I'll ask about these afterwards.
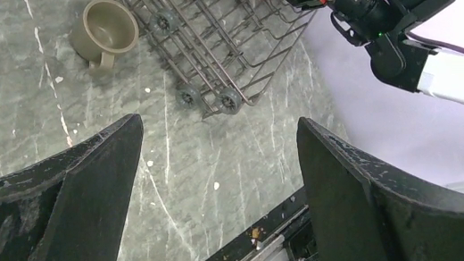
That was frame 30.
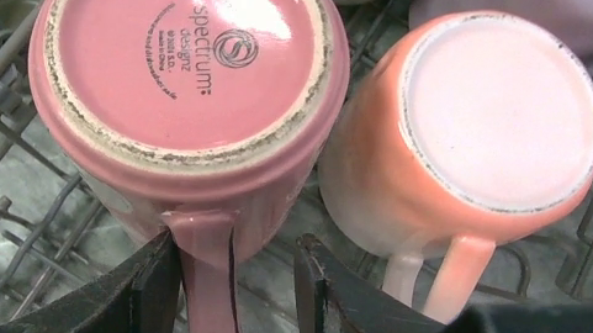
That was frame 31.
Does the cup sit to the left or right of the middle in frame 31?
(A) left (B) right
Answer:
B
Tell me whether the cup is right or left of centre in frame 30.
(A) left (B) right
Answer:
A
